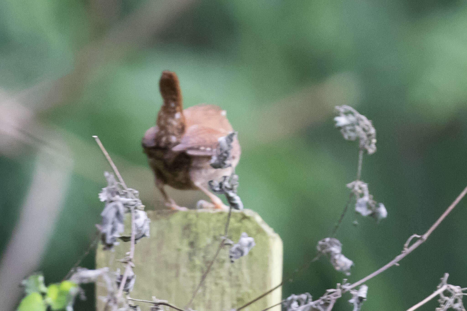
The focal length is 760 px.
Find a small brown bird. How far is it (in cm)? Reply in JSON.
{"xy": [187, 143], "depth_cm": 43.0}
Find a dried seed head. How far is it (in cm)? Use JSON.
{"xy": [356, 128], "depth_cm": 35.3}
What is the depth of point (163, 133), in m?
0.434
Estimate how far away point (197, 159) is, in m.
0.432
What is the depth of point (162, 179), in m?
0.451
